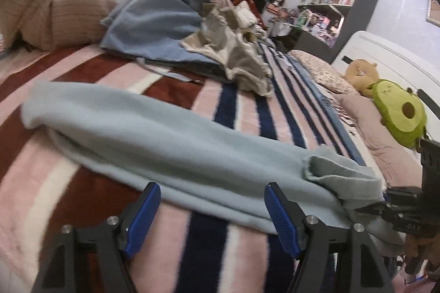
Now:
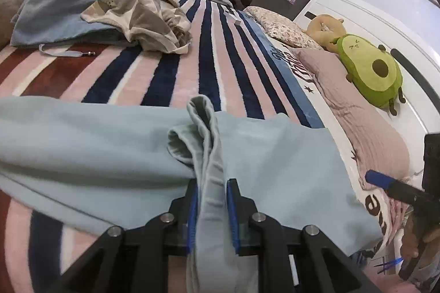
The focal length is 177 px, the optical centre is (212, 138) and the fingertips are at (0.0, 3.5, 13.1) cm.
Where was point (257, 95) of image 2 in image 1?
[322, 137]
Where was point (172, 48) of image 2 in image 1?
[264, 92]
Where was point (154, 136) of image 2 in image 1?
[283, 160]
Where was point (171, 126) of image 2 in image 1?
[298, 156]
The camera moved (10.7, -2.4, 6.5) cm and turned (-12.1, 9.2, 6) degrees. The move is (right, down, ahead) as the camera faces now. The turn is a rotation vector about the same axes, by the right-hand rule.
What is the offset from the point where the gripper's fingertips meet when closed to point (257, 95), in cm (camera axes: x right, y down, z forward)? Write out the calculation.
Same point in image 1: (322, 137)
Lens distortion: too large to triangulate
Estimated depth ≈ 30.2 cm
Right of the camera ≈ 8.0 cm
Down from the camera ≈ -7.5 cm
Offset = (right, down, depth) - fingertips = (8.0, -7.5, 30.2) - (0.0, 3.5, 13.1) = (8.0, -11.0, 17.1) cm
If I closed now, would that point be between the fingertips? no
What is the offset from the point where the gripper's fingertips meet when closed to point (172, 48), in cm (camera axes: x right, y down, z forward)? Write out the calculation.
Same point in image 1: (264, 92)
Lens distortion: too large to triangulate
Estimated depth ≈ 26.6 cm
Right of the camera ≈ -6.9 cm
Down from the camera ≈ -15.2 cm
Offset = (right, down, depth) - fingertips = (-6.9, -15.2, 26.6) - (0.0, 3.5, 13.1) = (-6.9, -18.7, 13.5) cm
If I closed now, would that point be between the fingertips? no
